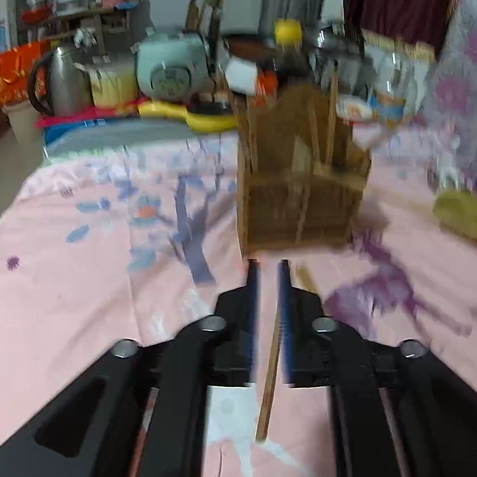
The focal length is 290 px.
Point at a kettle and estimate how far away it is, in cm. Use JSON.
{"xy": [67, 85], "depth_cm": 64.9}
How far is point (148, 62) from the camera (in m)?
0.69
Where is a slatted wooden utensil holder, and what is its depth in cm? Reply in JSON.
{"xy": [304, 171], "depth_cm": 30.6}
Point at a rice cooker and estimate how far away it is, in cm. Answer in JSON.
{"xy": [170, 62], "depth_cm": 68.9}
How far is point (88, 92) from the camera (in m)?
0.72
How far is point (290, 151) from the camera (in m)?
0.35
